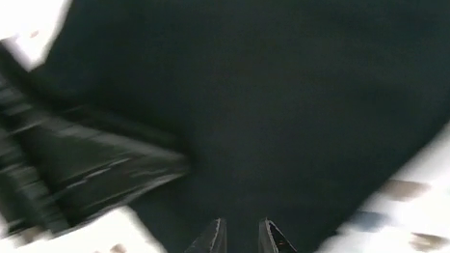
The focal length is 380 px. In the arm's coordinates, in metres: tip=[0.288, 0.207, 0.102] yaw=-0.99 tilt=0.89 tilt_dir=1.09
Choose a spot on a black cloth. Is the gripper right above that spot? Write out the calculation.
Black cloth: pixel (304, 69)
Where the gripper would land: (318, 197)
Error right in the image ≈ -0.009 m
Error up in the image ≈ 0.073 m
Image right, in the arm's axes = (cos(yaw), sin(yaw)) = (cos(-0.99), sin(-0.99)) = (0.549, -0.836)
Image up, in the arm's axes = (-sin(yaw), cos(yaw)) = (0.836, 0.549)
Move = error right * image right + error up * image up = -0.009 * (0.549, -0.836) + 0.073 * (0.836, 0.549) = (0.056, 0.048) m
New position = tip + move = (0.288, 0.207) + (0.056, 0.048) = (0.344, 0.255) m
Length of the move = sqrt(0.056^2 + 0.048^2) = 0.074 m
Lined up (within 0.02 m)? 0.074 >= 0.02, so no
